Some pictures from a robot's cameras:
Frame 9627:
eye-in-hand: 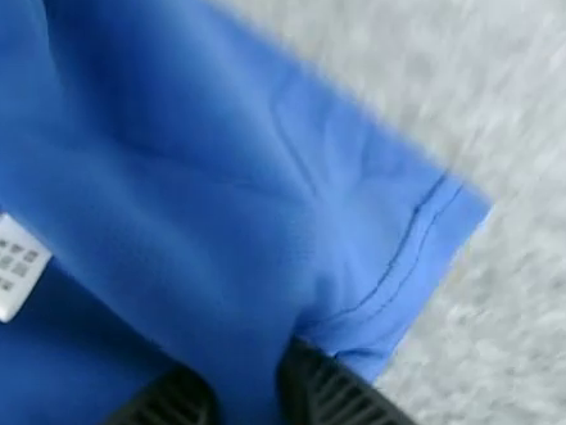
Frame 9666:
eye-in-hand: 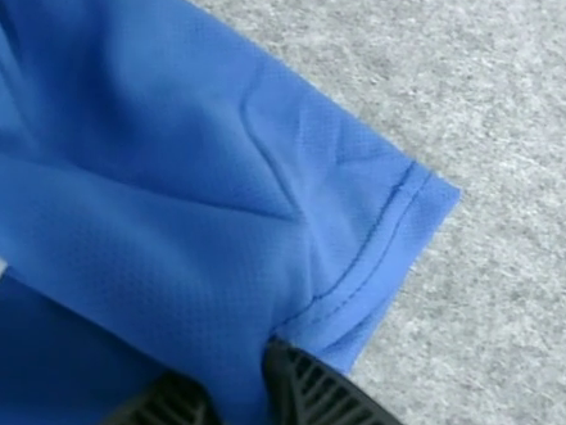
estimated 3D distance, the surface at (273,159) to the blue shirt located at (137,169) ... 3.3 cm
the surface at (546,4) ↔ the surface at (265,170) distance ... 12.8 cm
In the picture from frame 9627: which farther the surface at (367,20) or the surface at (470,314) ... The surface at (367,20)
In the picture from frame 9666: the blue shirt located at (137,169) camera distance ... 14.2 cm
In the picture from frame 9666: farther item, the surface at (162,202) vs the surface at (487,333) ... The surface at (487,333)
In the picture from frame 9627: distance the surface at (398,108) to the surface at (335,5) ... 4.5 cm
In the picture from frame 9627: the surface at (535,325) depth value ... 17.4 cm
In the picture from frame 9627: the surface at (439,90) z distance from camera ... 20.1 cm
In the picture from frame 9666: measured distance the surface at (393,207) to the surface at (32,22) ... 10.2 cm
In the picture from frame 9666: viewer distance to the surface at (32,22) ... 15.0 cm
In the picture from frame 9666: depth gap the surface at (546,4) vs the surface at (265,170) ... 5.8 cm
